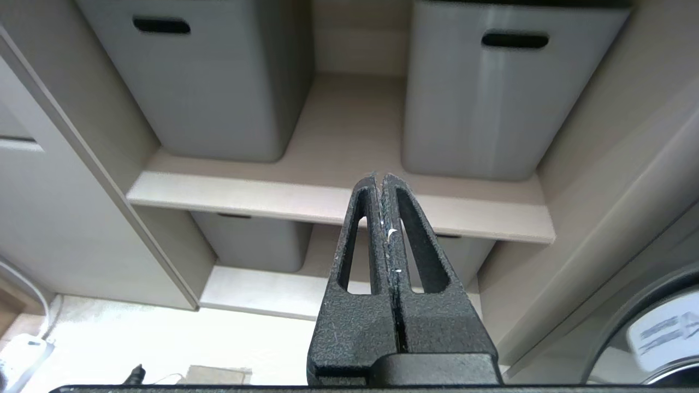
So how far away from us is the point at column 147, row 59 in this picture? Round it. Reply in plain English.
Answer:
20 in.
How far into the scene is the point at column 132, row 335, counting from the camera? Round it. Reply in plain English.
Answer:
35 in, roughly.
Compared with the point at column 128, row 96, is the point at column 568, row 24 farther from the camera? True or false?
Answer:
False.
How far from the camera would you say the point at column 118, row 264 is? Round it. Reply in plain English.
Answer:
Around 30 in.
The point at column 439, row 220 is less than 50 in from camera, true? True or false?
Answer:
True.
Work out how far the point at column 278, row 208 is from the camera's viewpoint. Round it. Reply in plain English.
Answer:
It's about 23 in away.
